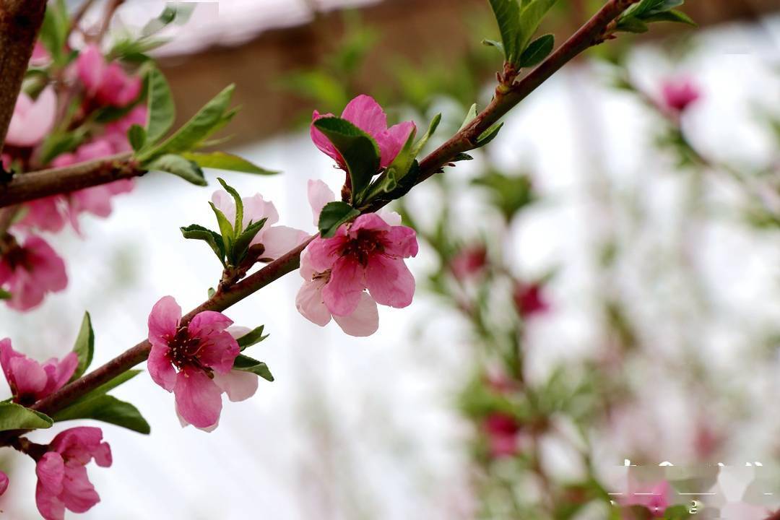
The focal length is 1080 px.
will need to grip the blurred pink blossom at (368, 125), how wide is it
Measure in centimeters. Number only.
2.5

will need to grip the pink petal at (197, 399), how wide is it
Measure in centimeters. Number only.
1.2

will need to grip the pink flower at (365, 263), how wide is it
Measure in centimeters. Number only.
2.7

will need to grip the flower center at (185, 351), how wide is it
Measure in centimeters. Number only.
1.0

What's the real length of the open blossom facing camera at (195, 362), longest dimension (centimeters)? Number only.
3.5

which is deeper the green leaf at (227, 162) or the pink flower at (365, 263)
green leaf

